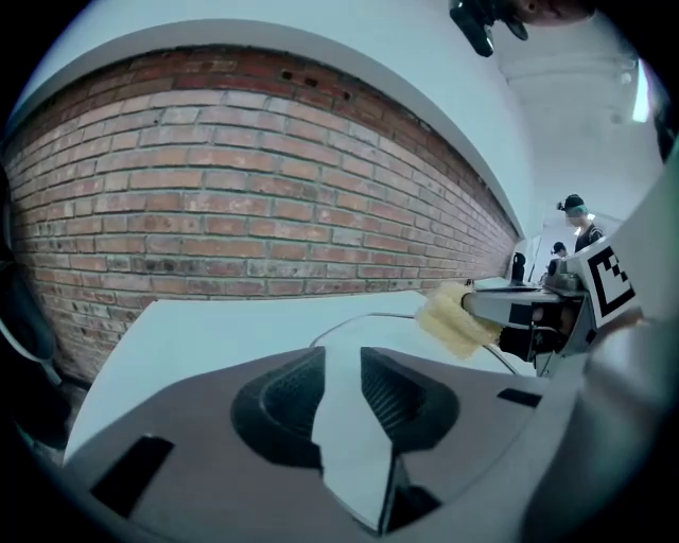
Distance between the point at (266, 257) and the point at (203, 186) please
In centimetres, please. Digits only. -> 25.4
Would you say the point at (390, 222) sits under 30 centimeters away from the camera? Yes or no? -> No.
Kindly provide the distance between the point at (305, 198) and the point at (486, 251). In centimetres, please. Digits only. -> 154.2
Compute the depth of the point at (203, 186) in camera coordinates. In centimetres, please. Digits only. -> 29.8
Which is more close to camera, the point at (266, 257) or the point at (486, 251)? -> point at (266, 257)
